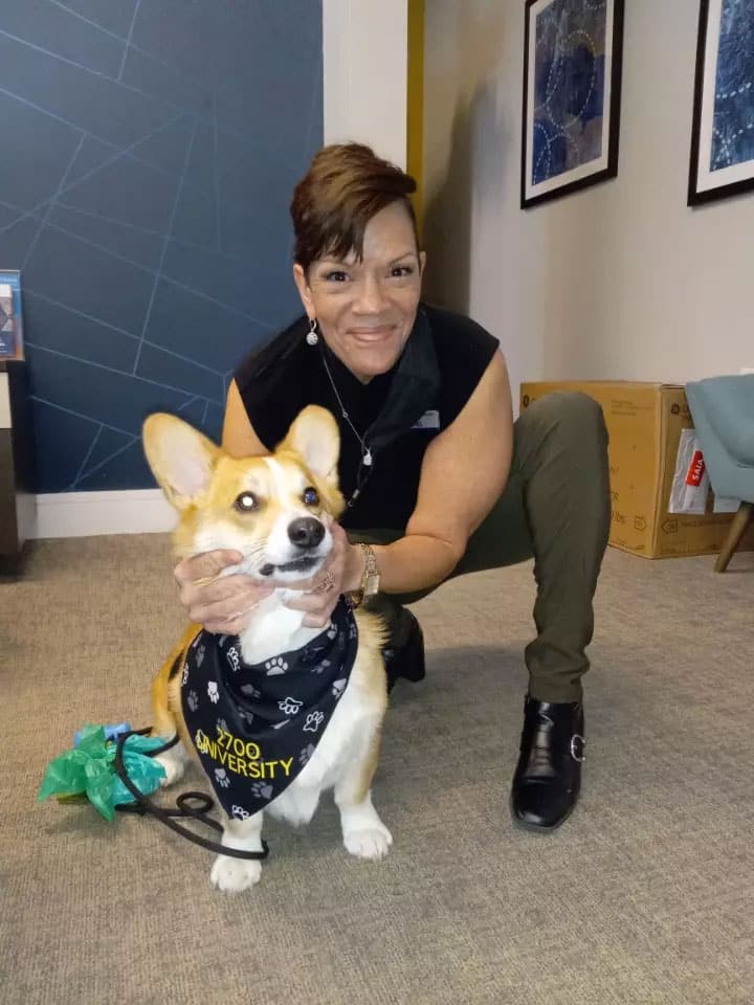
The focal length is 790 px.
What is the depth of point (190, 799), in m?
1.153
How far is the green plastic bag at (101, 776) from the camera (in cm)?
118.8
